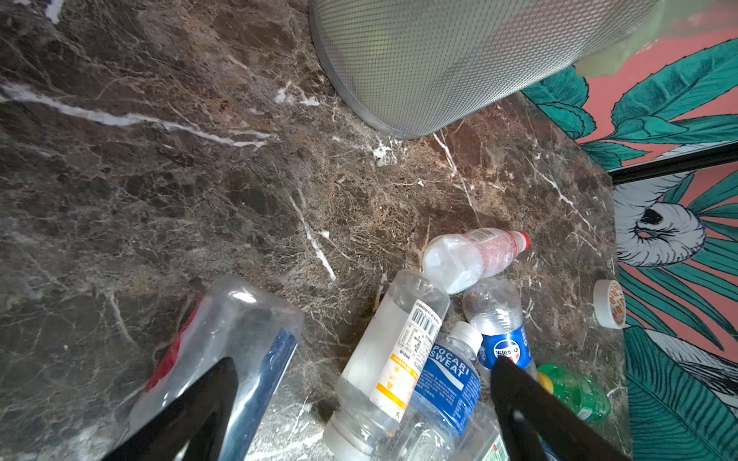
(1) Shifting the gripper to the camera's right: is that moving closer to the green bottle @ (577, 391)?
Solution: yes
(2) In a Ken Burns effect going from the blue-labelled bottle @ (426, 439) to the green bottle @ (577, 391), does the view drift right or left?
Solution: right
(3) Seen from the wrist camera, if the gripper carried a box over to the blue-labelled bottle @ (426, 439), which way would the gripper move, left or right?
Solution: right
